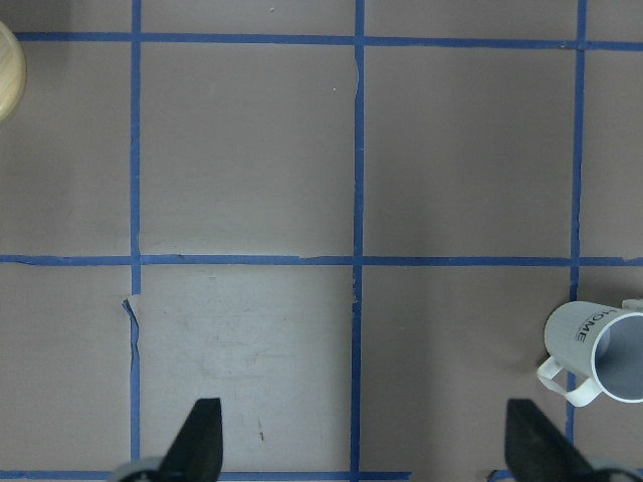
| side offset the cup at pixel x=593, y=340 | 23.1 centimetres to the right |
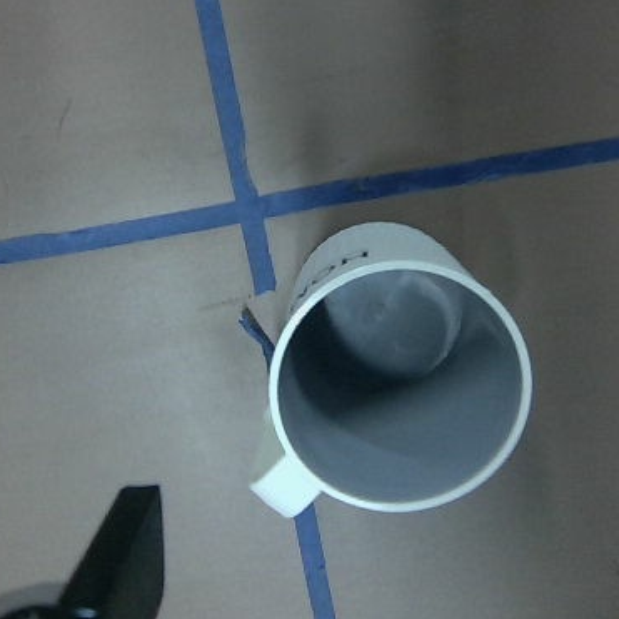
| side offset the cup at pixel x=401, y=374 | 1.6 centimetres to the right |
